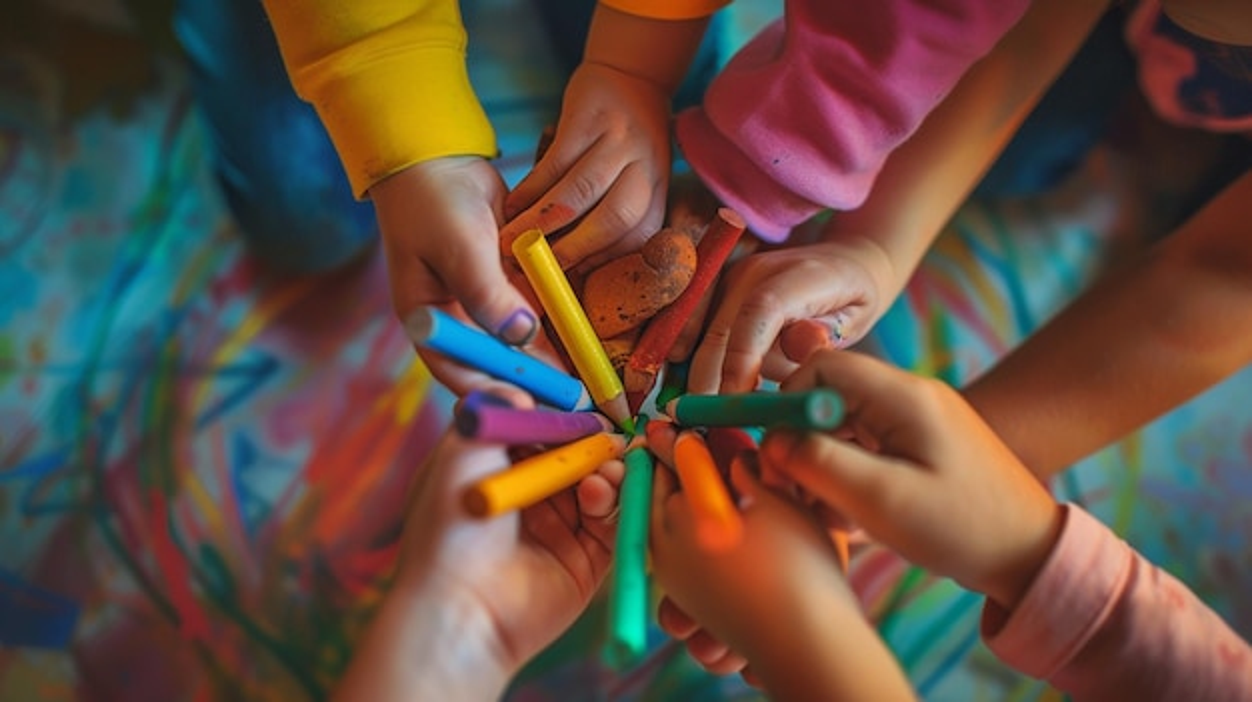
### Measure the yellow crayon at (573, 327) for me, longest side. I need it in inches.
about 3.5 inches

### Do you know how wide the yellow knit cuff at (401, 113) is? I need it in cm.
about 6.7 centimeters

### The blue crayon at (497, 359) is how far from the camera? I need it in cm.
about 56.8 centimeters

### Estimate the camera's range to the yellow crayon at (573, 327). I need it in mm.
about 609 millimeters

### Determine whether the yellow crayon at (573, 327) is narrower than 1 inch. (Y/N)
Y

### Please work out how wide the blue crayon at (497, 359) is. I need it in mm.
about 13 millimeters

